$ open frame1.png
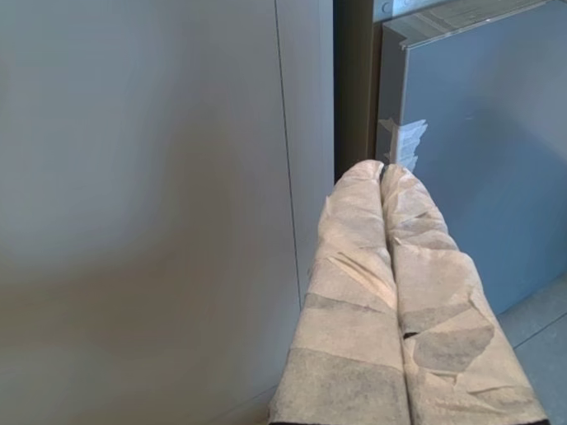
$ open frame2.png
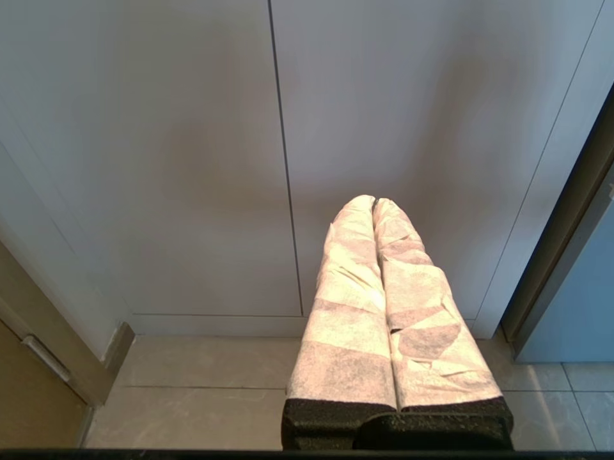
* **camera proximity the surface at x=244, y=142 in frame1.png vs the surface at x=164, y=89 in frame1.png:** The surface at x=164, y=89 in frame1.png
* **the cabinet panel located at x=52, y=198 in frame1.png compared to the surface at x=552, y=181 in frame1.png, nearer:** The cabinet panel located at x=52, y=198 in frame1.png
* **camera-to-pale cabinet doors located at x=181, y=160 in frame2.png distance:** 756 mm
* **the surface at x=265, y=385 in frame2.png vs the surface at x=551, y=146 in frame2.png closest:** The surface at x=551, y=146 in frame2.png
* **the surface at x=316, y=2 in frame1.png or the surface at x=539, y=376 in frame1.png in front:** The surface at x=316, y=2 in frame1.png
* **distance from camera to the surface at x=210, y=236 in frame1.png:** 685 mm
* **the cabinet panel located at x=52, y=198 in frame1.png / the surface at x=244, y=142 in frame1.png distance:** 201 mm
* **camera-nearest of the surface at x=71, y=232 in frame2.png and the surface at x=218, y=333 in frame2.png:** The surface at x=71, y=232 in frame2.png
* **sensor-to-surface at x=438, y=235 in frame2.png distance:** 867 mm
